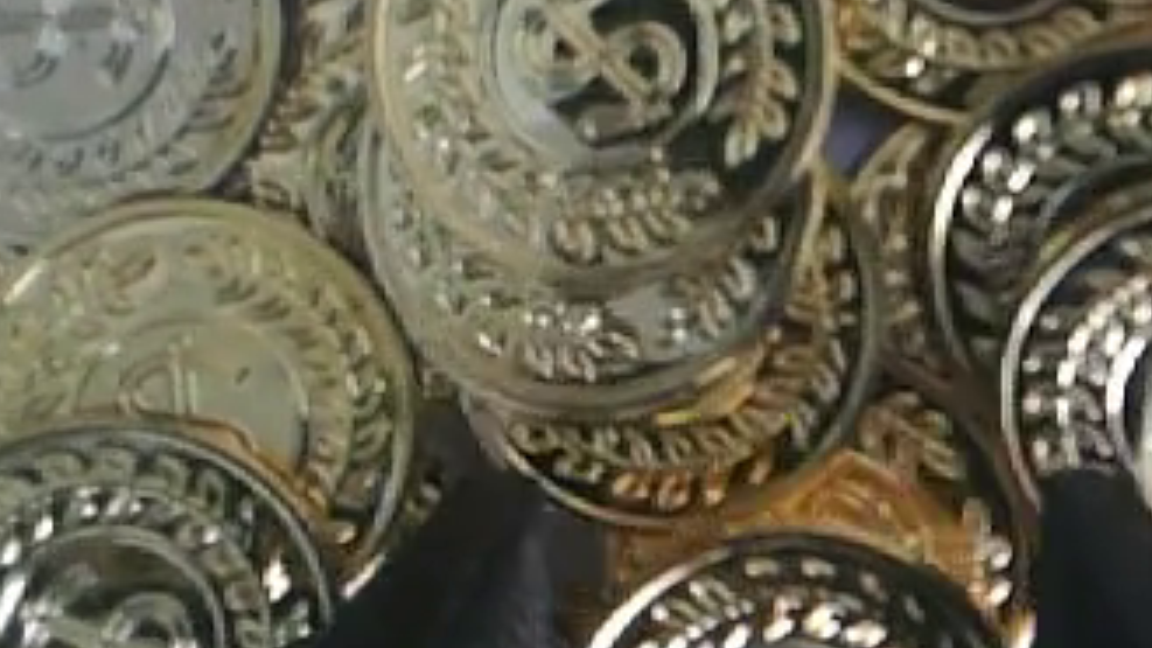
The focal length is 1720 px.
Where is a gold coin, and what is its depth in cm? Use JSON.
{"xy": [211, 313], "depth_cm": 13.1}
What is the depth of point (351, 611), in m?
0.095
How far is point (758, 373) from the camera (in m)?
0.131
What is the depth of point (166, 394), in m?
0.131
